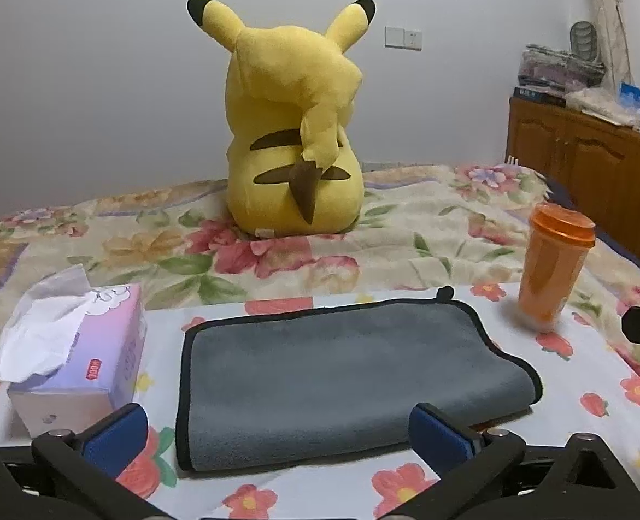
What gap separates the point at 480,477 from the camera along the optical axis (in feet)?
0.235

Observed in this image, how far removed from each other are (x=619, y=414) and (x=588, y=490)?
1.194 feet

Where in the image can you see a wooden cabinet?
(632, 191)

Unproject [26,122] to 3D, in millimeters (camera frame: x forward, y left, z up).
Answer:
(1286, 1172, 617)

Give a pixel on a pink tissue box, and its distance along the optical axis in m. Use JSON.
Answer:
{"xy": [80, 355], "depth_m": 0.269}

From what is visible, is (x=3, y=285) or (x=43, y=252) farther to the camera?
(x=43, y=252)

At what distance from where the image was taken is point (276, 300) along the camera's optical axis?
46.4 cm

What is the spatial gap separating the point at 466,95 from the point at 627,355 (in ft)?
5.290

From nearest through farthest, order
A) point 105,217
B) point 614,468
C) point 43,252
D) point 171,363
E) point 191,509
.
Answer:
1. point 614,468
2. point 191,509
3. point 171,363
4. point 43,252
5. point 105,217

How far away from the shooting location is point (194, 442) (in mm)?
248

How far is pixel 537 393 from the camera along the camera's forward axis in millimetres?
304

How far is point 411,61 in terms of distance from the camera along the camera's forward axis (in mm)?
1606

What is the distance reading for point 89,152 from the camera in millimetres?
1427

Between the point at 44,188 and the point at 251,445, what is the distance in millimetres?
1678

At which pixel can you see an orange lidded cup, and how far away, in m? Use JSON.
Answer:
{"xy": [553, 268], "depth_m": 0.394}

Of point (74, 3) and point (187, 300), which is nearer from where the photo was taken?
point (187, 300)

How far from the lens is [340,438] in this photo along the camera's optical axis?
0.270 m

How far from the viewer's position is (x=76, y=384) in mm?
246

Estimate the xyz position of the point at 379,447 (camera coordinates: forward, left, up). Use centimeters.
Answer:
(28.1, -4.7, -13.9)

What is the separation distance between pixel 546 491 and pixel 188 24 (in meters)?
1.679

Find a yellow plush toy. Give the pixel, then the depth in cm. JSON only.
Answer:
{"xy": [293, 153], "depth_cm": 62.5}
